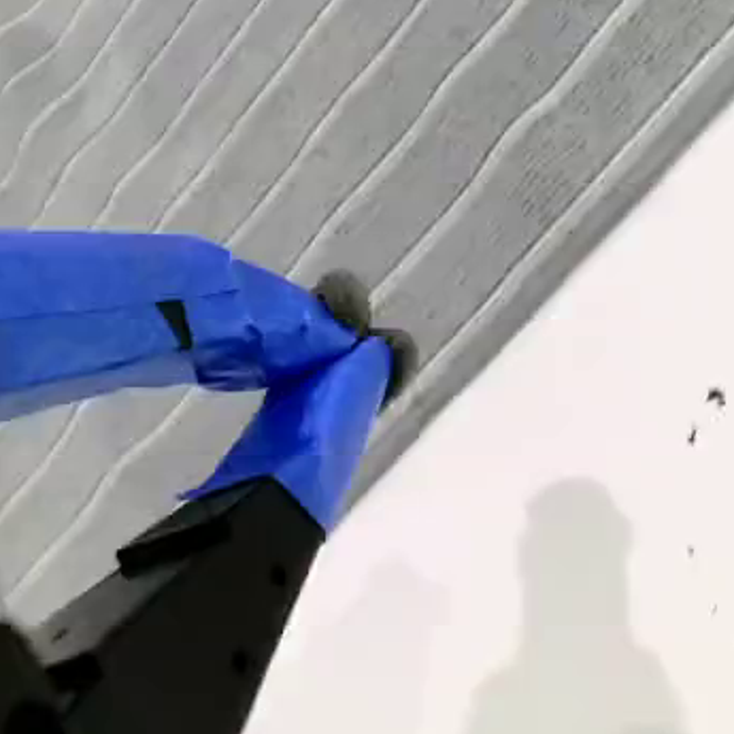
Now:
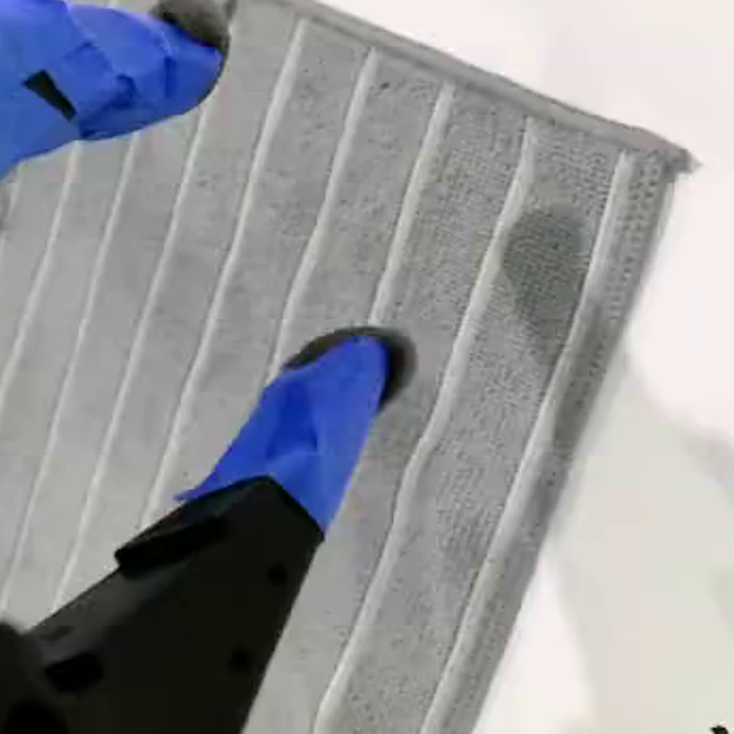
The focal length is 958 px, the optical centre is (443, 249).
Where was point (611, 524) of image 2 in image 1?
[701, 211]
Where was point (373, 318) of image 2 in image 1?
out of view
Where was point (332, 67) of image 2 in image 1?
out of view
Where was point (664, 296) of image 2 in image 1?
out of view
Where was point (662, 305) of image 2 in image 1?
out of view
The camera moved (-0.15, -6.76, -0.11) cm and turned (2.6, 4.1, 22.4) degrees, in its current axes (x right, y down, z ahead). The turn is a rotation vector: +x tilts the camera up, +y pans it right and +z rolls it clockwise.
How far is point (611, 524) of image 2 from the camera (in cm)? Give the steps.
Same point in image 1: (701, 211)
Lens distortion: small
With the camera's turn undone = (701, 211) rotated by (-2.6, -4.1, -22.4) degrees = (605, 173)
Parallax in y = 173 - 524 = -351 px
Pixels from centre = 173 - 249 = -76 px
Depth = (focal length · move down - pixels from centre · move ahead) / parallax = (958 · (-6.76) - (-76) · (-0.11)) / (-351) = (-6476.08 - 8.36) / (-351) = -6484.44 / (-351) = 18.5 cm
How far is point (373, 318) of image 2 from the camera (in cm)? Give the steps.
Same point in image 1: out of view, so can't triangulate
Depth by eye ≈ 21.6 cm
